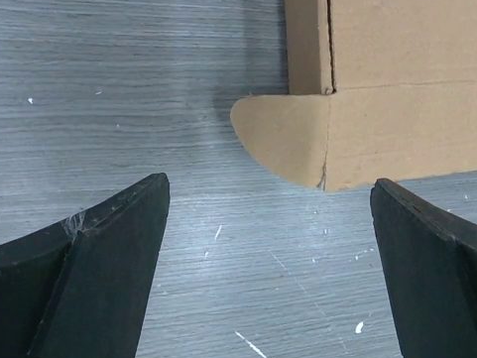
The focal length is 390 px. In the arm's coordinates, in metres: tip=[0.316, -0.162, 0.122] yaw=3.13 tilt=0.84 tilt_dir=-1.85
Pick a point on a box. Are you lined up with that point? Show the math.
Box: pixel (437, 10)
Going straight down, the gripper lands at: (220, 148)
Error right in the picture ~ 0.109 m
Error up in the picture ~ 0.082 m
Picture right, in the arm's axes = (cos(yaw), sin(yaw)) = (cos(3.13), sin(3.13)) = (-1.000, 0.012)
Picture up, in the arm's axes = (-sin(yaw), cos(yaw)) = (-0.012, -1.000)
Move = error right * picture right + error up * picture up = 0.109 * (-1.000, 0.012) + 0.082 * (-0.012, -1.000) = (-0.110, -0.081) m
Target = tip + move = (0.316, -0.162) + (-0.110, -0.081) = (0.206, -0.243) m
Distance to move = sqrt((-0.110)**2 + (-0.081)**2) = 0.137 m
Lined up (within 0.02 m)? 0.137 >= 0.02, so no
